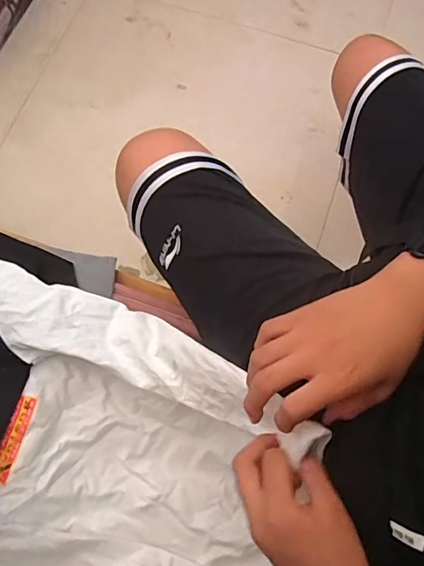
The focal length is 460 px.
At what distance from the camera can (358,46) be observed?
2.148 ft

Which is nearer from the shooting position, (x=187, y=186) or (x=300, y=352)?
(x=300, y=352)

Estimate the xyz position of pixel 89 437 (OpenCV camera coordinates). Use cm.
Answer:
(-13.3, 16.6, 51.7)

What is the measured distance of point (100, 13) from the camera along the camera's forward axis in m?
1.192

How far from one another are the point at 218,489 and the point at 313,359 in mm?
263

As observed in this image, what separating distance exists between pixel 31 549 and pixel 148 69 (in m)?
1.080

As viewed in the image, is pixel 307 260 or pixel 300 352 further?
pixel 307 260

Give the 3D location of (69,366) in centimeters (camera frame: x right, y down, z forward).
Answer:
(-15.9, 9.1, 52.8)

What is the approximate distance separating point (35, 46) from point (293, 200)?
802mm

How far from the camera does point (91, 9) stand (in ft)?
3.902

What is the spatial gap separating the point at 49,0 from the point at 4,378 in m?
1.158

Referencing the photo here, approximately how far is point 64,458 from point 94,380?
85 mm

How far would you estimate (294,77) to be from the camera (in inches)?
46.65

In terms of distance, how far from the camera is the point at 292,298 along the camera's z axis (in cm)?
45.0

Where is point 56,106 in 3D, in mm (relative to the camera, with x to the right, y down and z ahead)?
(-377, -435, 1117)

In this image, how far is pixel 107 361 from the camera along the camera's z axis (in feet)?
1.629

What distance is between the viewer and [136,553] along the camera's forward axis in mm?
499

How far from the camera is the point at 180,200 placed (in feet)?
1.565

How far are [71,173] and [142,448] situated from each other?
77.1 cm

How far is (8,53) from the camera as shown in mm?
1204
